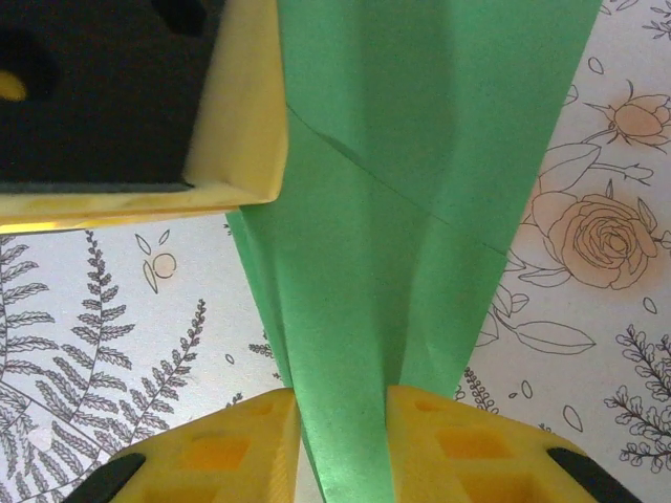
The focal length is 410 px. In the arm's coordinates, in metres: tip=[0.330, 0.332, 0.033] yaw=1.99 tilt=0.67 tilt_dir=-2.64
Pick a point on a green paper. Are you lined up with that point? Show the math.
Green paper: pixel (425, 104)
Where the gripper would land, going straight down: (346, 401)
Offset right in the image ~ 0.024 m
Offset up in the image ~ 0.079 m
Image right, in the arm's axes = (cos(yaw), sin(yaw)) = (cos(1.99), sin(1.99)) = (-0.407, 0.913)
Image up, in the arm's axes = (-sin(yaw), cos(yaw)) = (-0.913, -0.407)
Move = offset right * image right + offset up * image up = 0.024 * (-0.407, 0.913) + 0.079 * (-0.913, -0.407) = (-0.082, -0.010) m
Goal = tip + move = (0.330, 0.332) + (-0.082, -0.010) = (0.248, 0.322) m
Length of the move = sqrt((-0.082)**2 + (-0.010)**2) = 0.083 m
Lined up (within 0.02 m)? 0.083 >= 0.02, so no
